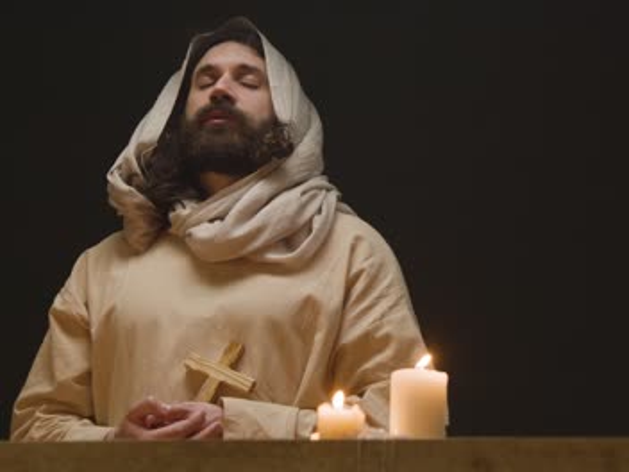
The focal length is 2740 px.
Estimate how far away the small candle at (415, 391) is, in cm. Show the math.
Endpoints: (425, 353), (425, 438)
Real size ≈ 12.6 cm
Size in pixels = 438 - 353 = 85 px
Depth = focal length * real size / size in pixels = 2740 * 12.6 / 85 = 406.2 cm
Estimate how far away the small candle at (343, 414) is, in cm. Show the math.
Endpoints: (316, 414), (365, 415)
Real size ≈ 7.2 cm
Size in pixels = sqrt((365 - 316)^2 + (415 - 414)^2) = 49 px
Depth = focal length * real size / size in pixels = 2740 * 7.2 / 49 = 402.6 cm
